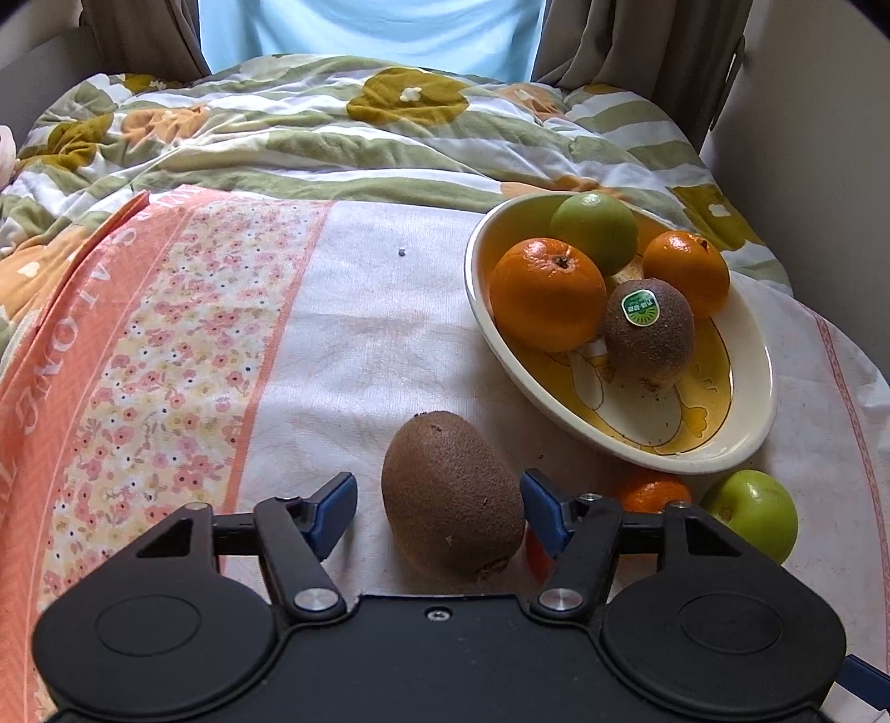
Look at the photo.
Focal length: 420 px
The bowl @ x=712, y=420, when compared with the orange @ x=545, y=290 in the photo, sits on the right.
Left/right direction to push the orange @ x=545, y=290 to the green apple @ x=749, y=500: right.
If the kiwi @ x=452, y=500 were picked up and set down at the green apple, it would have traveled across the image to the right.
